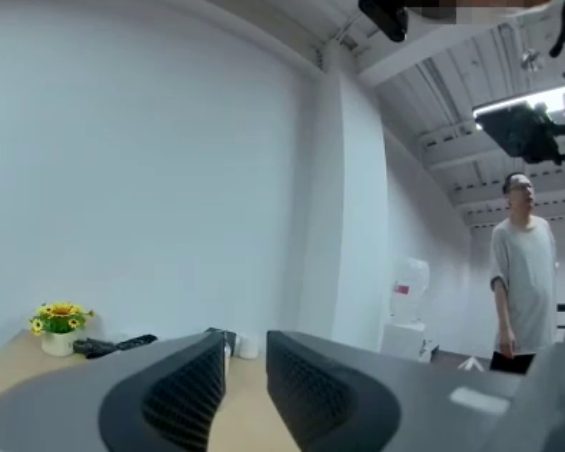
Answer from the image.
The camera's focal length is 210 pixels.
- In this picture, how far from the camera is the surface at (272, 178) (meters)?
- 1.203 meters.
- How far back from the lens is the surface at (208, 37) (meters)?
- 0.969 meters.
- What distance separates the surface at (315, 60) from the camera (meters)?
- 1.447 meters.
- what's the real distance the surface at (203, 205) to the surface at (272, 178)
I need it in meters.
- 0.441 meters.
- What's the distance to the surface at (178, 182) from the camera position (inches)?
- 33.9 inches.
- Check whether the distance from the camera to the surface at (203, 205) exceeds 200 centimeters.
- No.
